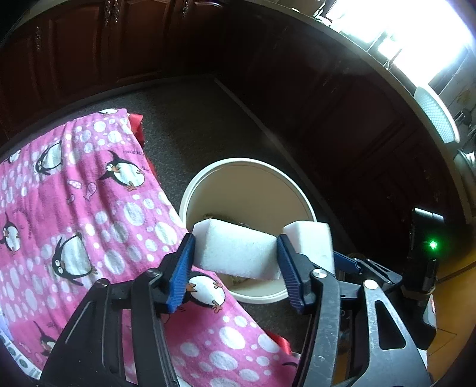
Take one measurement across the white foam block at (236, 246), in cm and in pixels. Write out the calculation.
Real span ≈ 3.1 cm
Edge pixels: (231, 275), (241, 226)
Span in the image = √((241 - 231)² + (275 - 226)²) = 50 px
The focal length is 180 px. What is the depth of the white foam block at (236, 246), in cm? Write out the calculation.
Distance = focal length · real span / span in the image = 180 · 3.1 / 50 = 11.2 cm
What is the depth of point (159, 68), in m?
0.91
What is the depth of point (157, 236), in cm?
15.6
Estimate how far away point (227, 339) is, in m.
0.12
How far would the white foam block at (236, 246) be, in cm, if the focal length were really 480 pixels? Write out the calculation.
Distance = focal length · real span / span in the image = 480 · 3.1 / 50 = 29.8 cm
